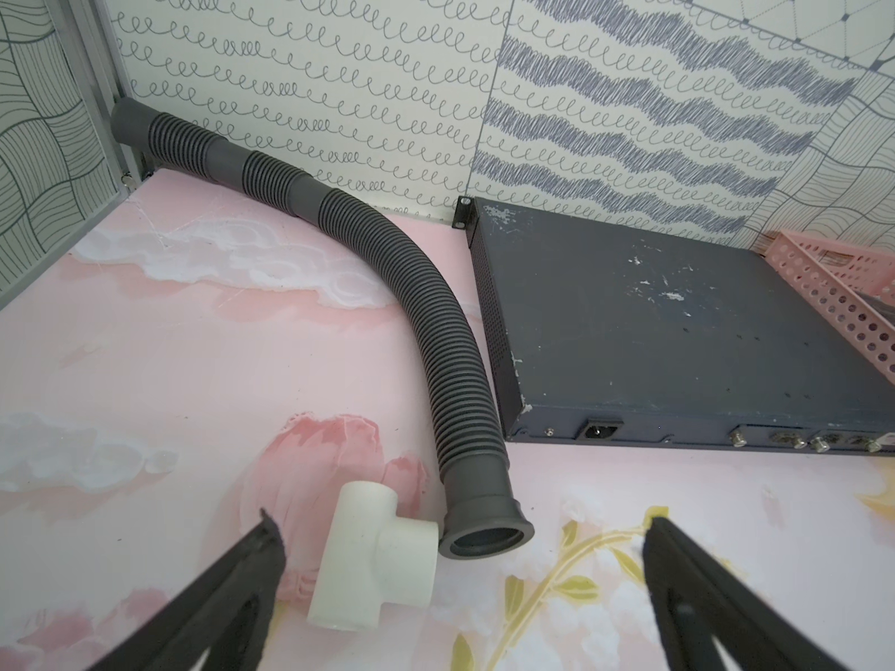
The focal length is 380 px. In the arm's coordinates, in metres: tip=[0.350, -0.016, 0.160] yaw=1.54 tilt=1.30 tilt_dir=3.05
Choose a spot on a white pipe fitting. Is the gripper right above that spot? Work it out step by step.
White pipe fitting: pixel (378, 560)
Spot straight below the gripper: (399, 655)
Gap right in the image ≈ -0.019 m
Gap up in the image ≈ 0.030 m
Image right, in the arm's axes = (cos(yaw), sin(yaw)) = (cos(1.54), sin(1.54)) = (0.031, 1.000)
Image up, in the arm's axes = (-sin(yaw), cos(yaw)) = (-1.000, 0.031)
Move = gap right * image right + gap up * image up = -0.019 * (0.031, 1.000) + 0.030 * (-1.000, 0.031) = (-0.031, -0.018) m
Goal = tip + move = (0.350, -0.016) + (-0.031, -0.018) = (0.319, -0.034) m
Distance to move = sqrt((-0.031)^2 + (-0.018)^2) = 0.036 m
Lined up (within 0.02 m)? 0.036 >= 0.02, so no
